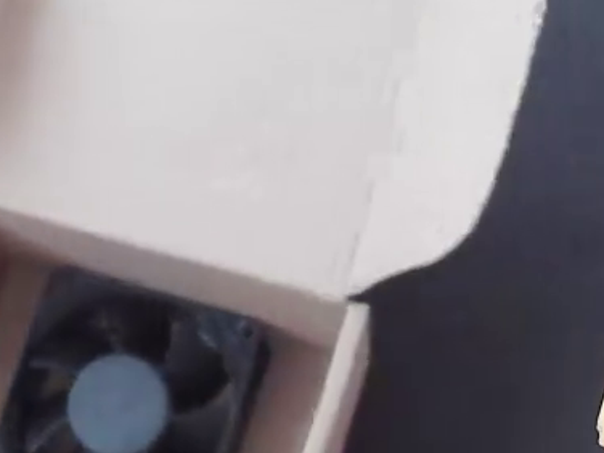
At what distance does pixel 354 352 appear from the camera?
0.276 meters

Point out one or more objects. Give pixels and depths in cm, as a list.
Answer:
- fan (130, 407): 33.3 cm

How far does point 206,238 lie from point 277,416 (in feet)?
0.331

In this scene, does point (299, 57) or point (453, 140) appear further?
point (299, 57)

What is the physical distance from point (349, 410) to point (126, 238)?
0.109 meters

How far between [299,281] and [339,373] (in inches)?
1.27

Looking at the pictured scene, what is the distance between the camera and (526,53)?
21.2cm

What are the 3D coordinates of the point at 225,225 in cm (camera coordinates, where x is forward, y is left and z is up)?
(29.1, 2.5, 0.0)

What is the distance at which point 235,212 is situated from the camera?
11.47 inches

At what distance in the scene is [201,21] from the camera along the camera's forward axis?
1.001 feet

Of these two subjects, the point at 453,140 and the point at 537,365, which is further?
the point at 537,365

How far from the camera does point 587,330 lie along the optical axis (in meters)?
0.361

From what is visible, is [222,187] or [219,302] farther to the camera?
[219,302]

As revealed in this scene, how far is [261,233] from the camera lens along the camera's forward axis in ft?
0.948

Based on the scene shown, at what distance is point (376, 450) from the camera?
1.152 feet

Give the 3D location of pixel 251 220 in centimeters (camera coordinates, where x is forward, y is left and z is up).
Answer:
(29.0, 1.6, 0.2)

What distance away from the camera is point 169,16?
1.007ft

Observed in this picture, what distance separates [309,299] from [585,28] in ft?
0.730
